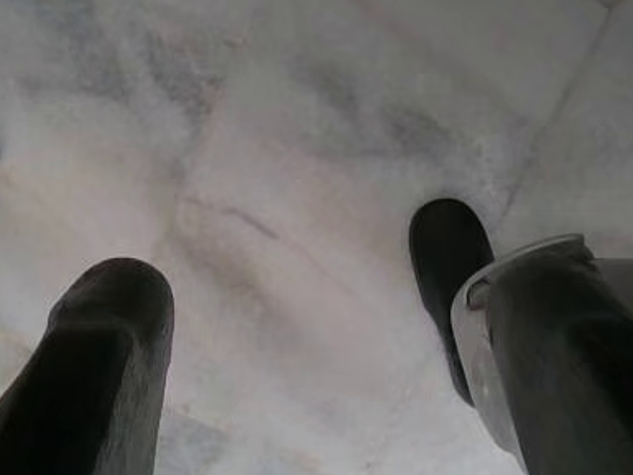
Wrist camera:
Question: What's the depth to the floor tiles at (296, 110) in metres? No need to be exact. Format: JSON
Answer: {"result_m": 0.62}

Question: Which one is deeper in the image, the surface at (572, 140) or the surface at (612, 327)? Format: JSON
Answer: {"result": "surface at (572, 140)"}

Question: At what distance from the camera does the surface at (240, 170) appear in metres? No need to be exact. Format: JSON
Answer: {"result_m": 0.62}

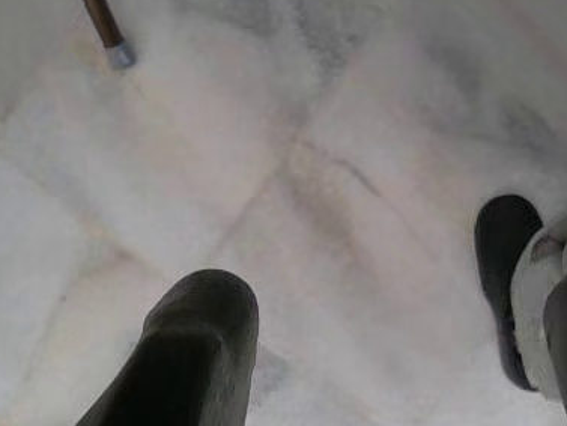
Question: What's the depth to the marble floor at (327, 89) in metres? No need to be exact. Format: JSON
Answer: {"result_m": 0.62}

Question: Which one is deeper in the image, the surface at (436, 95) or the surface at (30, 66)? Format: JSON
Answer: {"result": "surface at (30, 66)"}

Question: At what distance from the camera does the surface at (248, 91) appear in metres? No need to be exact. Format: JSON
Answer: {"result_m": 0.64}

